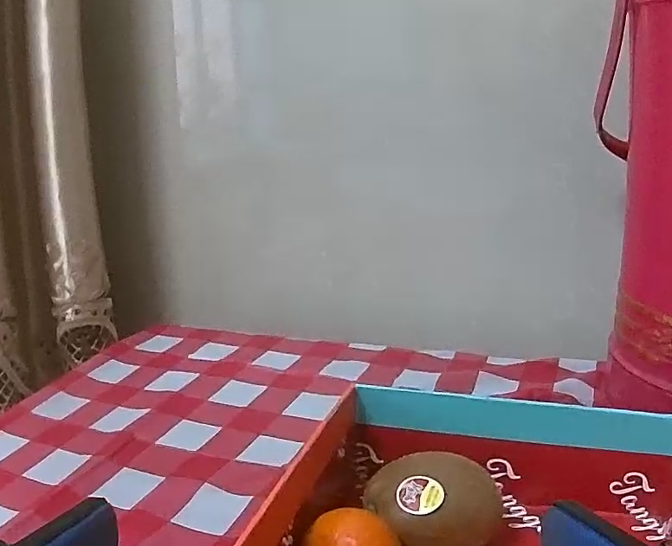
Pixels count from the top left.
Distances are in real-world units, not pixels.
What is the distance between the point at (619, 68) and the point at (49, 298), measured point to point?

53.4 cm.

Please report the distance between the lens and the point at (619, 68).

41.0 cm.

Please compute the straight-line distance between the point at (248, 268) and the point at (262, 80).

17.3 cm.

